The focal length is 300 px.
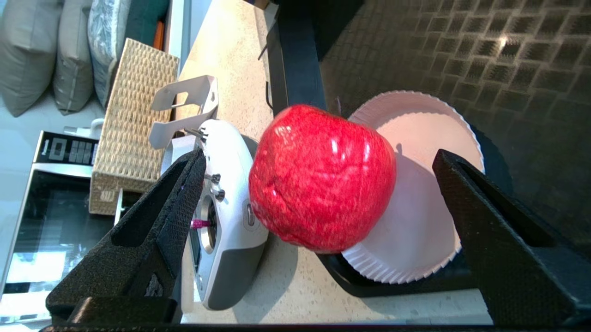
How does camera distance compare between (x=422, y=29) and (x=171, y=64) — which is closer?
(x=422, y=29)

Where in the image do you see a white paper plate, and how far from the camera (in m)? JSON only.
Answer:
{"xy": [430, 216], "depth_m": 0.150}

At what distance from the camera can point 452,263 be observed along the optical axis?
13.2cm

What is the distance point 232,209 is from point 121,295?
18.0 centimetres

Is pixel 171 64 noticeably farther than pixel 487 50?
Yes

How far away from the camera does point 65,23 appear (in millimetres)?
1137

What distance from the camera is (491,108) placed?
133 mm

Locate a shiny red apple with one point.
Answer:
(323, 178)

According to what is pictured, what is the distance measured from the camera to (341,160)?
12.5 cm

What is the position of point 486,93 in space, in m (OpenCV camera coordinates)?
(0.088, -0.034, 0.136)

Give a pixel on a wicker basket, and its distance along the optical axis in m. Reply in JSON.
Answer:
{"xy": [134, 124], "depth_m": 0.701}

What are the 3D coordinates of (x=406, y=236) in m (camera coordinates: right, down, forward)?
(0.059, 0.037, 0.159)

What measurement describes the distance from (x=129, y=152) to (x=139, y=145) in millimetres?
28

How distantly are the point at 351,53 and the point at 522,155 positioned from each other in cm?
13.7

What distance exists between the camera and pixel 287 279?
25.7 centimetres

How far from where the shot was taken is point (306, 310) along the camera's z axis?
9.07 inches

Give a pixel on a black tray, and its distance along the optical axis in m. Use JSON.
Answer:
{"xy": [351, 281], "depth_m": 0.175}

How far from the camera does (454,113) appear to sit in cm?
13.8

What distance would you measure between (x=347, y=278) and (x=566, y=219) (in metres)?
0.109

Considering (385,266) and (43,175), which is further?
(43,175)

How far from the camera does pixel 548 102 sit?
0.116 m

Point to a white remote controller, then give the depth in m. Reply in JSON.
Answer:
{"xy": [231, 222], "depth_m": 0.240}
